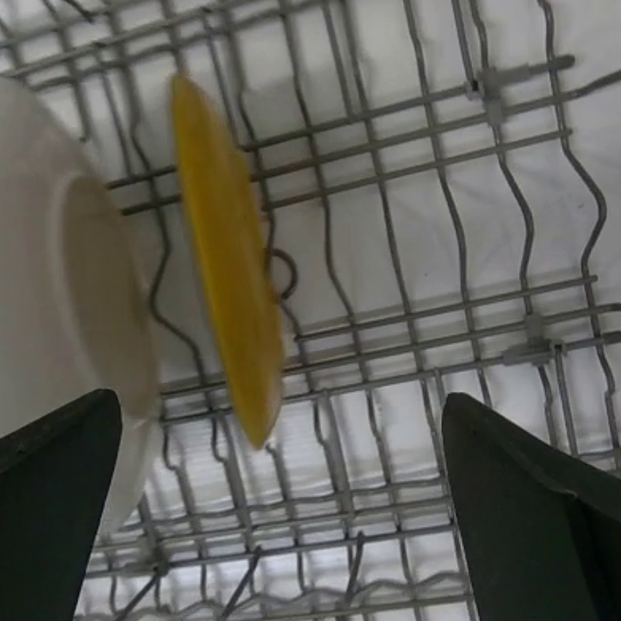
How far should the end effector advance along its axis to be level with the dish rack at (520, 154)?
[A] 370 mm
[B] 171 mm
B
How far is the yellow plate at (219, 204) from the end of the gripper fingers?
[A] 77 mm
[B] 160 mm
A
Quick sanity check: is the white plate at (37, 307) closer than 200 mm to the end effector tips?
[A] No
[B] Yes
B
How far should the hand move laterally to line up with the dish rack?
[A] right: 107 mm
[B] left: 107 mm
A
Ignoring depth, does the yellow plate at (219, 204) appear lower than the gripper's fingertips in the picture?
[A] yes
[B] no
B
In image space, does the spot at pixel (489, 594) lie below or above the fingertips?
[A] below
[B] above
A
